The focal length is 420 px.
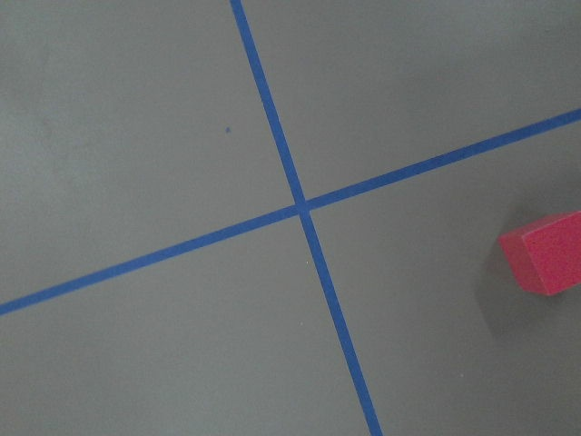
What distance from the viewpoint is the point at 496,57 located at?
38.0 centimetres

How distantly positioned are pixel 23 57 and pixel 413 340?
468mm

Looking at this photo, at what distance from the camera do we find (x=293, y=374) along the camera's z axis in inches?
15.10

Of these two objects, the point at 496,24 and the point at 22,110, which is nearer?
the point at 496,24

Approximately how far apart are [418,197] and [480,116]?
0.092m

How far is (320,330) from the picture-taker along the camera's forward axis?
38.3cm

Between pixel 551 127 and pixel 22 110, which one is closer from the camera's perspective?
pixel 551 127

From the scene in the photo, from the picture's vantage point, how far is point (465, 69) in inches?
15.06

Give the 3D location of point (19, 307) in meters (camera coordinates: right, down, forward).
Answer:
(-0.265, 0.086, 0.410)

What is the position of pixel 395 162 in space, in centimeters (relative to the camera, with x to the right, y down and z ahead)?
(9.6, -5.3, 38.5)

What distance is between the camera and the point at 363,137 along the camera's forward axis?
0.388 meters

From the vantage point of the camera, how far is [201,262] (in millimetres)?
396

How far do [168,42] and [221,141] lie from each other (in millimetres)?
112

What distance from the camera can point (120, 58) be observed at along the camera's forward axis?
0.413 m

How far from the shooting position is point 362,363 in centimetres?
37.9

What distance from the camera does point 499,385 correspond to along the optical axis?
367 mm

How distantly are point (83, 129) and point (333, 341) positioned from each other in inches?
12.39

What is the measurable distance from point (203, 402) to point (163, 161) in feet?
0.753

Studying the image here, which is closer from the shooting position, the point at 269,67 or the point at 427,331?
the point at 427,331

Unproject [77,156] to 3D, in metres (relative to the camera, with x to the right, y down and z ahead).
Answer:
(-0.208, -0.062, 0.412)

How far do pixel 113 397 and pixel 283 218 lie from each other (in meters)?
0.234
